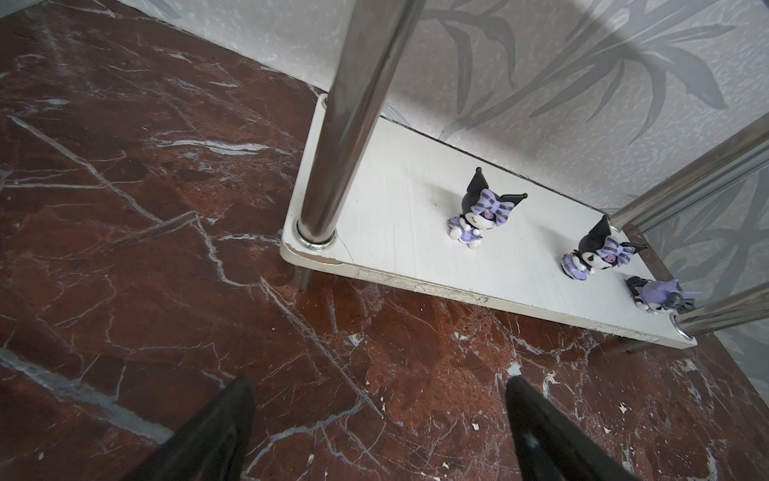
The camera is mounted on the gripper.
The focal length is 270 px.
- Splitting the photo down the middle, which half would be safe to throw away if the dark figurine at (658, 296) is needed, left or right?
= left
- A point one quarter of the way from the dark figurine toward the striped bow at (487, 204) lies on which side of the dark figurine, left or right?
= left
